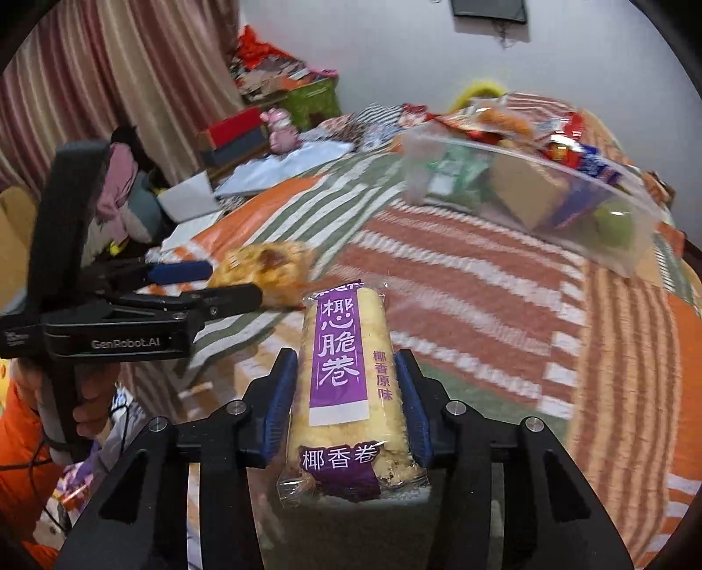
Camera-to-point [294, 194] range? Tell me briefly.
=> That's 30.0 cm.
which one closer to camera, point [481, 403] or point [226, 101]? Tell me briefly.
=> Pretty sure it's point [481, 403].
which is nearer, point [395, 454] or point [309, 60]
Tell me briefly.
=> Closer: point [395, 454]
